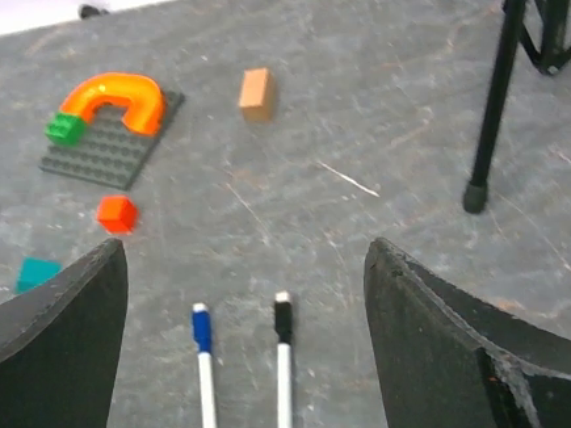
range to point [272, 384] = 421 mm.
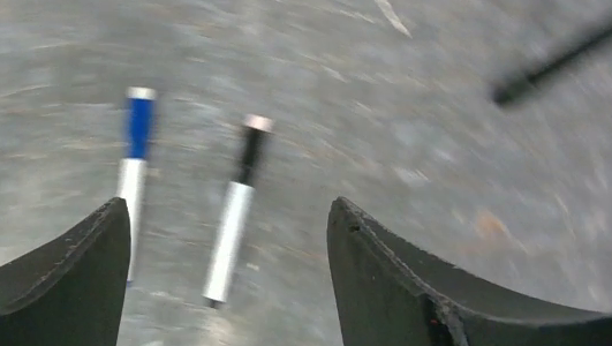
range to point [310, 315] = 294 mm.
